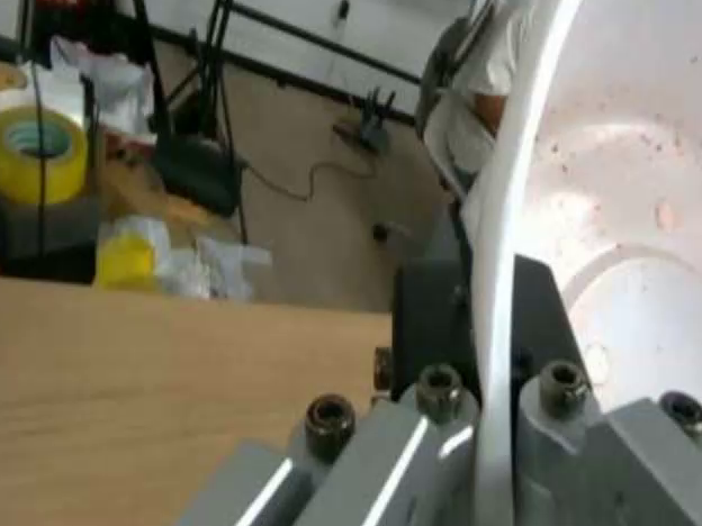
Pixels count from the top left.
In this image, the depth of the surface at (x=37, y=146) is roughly 0.864 meters.
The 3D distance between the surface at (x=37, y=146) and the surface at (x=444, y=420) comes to 0.916 meters.
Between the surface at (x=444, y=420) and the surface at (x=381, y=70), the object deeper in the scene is the surface at (x=381, y=70).
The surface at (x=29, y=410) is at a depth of 0.530 meters.
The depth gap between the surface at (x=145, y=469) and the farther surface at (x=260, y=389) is 0.117 meters.
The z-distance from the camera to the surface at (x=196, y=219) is 2.024 meters.
